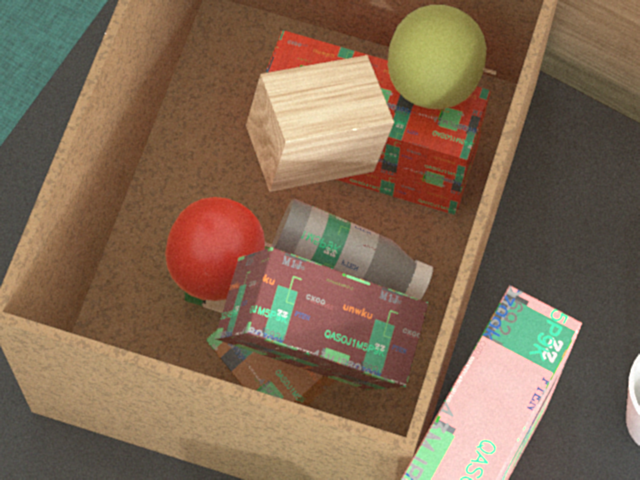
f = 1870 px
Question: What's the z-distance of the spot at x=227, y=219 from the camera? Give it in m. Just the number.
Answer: 1.37

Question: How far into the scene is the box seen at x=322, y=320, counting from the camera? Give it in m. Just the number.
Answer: 1.30

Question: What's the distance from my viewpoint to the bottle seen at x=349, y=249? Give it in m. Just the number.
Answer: 1.42

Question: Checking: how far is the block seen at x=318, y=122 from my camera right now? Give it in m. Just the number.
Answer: 1.36

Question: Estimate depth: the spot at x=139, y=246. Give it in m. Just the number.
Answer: 1.51

